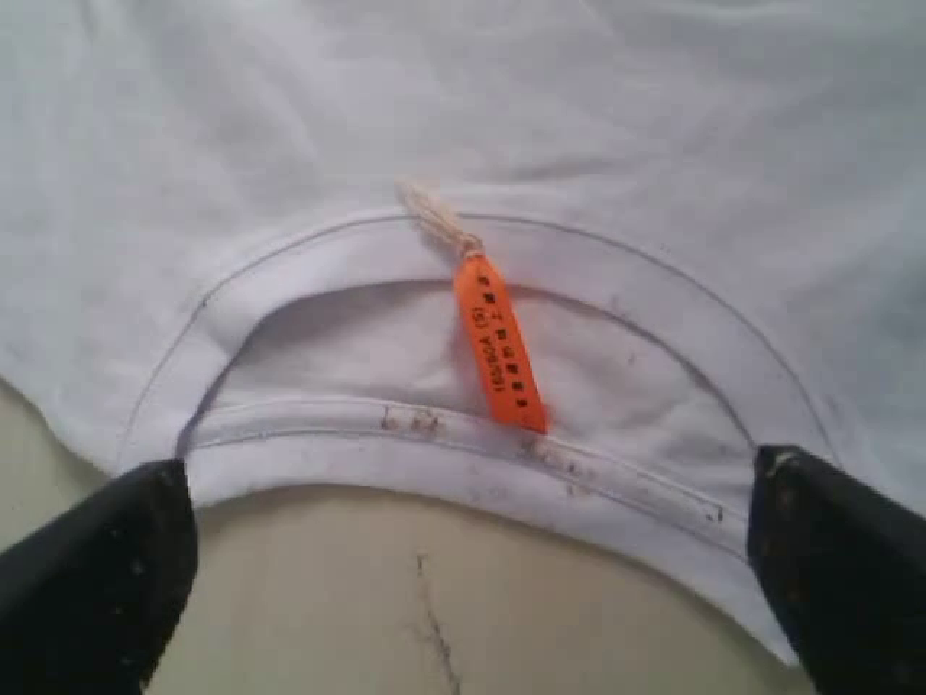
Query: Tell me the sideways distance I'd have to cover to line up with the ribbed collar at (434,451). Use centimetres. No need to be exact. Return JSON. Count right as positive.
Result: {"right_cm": -1}
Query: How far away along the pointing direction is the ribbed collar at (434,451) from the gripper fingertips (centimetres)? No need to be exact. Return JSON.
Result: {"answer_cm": 8}
